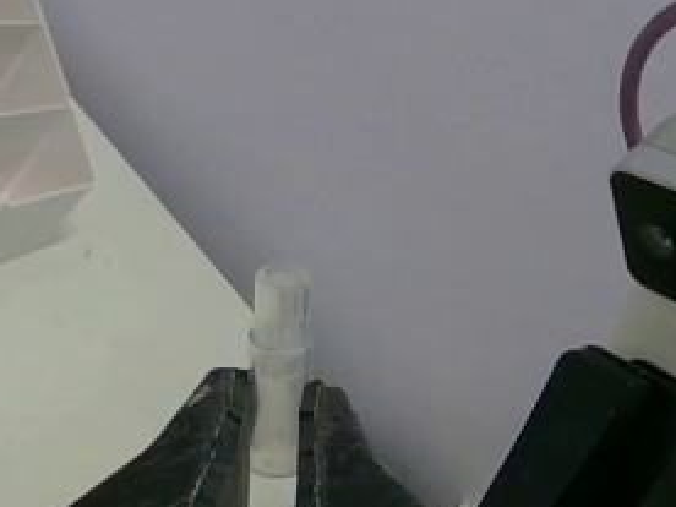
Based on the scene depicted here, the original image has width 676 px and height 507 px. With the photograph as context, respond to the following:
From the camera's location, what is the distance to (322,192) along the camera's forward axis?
0.787 meters

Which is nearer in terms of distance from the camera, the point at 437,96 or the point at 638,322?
the point at 638,322

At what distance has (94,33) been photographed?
829mm

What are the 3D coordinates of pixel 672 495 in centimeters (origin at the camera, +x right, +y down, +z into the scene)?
(7.4, 5.4, 21.2)

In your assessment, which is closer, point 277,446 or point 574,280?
point 277,446

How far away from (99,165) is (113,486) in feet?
2.283

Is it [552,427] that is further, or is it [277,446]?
[552,427]

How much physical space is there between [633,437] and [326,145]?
572 millimetres

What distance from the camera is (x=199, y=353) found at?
0.699m

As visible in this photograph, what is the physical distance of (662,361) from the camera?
9.38 inches

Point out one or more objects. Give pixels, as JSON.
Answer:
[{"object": "thin clear cap", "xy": [277, 344]}]

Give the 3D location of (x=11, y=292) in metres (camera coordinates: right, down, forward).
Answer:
(-0.206, 0.025, 0.599)

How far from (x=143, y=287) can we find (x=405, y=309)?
21.6 cm

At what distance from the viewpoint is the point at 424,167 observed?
0.754m

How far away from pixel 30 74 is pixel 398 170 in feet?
0.948

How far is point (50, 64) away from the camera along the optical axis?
23.97 inches

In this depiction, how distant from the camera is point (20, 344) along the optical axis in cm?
57.6

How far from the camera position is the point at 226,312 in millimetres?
759
